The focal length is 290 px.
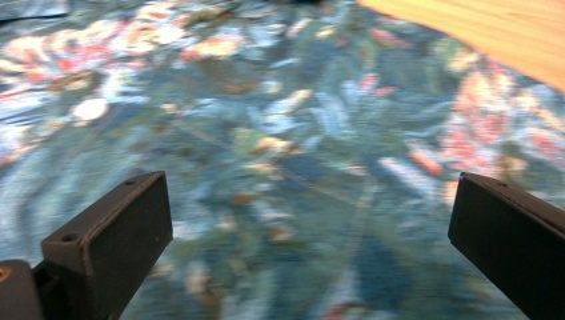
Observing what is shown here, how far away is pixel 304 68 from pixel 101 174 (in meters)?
0.12

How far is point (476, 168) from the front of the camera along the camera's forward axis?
5.57 inches

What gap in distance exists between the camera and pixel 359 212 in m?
0.13

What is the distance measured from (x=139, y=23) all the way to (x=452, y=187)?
21.4 cm

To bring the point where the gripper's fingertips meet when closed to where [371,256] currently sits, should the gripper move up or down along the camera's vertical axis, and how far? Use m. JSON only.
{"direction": "down", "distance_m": 0.033}

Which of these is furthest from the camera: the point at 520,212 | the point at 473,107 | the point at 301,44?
the point at 301,44

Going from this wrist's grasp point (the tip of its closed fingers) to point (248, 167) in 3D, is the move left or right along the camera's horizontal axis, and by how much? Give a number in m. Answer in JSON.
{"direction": "left", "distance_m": 0.025}

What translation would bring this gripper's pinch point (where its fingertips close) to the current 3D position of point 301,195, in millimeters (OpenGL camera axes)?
(0, -10, -20)

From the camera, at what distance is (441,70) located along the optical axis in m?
0.18

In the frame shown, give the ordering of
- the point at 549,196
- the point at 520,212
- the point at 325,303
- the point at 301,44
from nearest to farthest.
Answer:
the point at 520,212
the point at 325,303
the point at 549,196
the point at 301,44

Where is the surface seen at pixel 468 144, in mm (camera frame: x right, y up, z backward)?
(97, 8, -149)

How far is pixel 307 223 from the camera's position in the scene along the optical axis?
12.5 centimetres

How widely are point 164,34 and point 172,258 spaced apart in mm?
145

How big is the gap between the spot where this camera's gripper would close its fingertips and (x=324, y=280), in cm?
4.2

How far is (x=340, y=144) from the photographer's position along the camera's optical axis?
14.7cm

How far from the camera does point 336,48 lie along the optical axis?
0.18 m

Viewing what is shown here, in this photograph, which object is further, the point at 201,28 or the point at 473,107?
the point at 201,28

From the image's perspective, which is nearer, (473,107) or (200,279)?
(200,279)

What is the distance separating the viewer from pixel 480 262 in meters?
0.08

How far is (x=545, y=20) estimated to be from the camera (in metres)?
0.21

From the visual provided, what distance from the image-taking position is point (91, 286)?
0.06 meters

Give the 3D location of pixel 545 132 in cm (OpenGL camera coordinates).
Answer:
(14.2, 1.5, -15.4)

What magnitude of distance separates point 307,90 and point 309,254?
0.09 metres

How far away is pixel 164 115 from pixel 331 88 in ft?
0.31

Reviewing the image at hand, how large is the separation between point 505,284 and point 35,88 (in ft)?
0.74

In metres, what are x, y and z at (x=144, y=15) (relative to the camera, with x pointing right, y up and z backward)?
(-0.095, 0.100, -0.199)

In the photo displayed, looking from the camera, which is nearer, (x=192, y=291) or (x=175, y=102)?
(x=192, y=291)
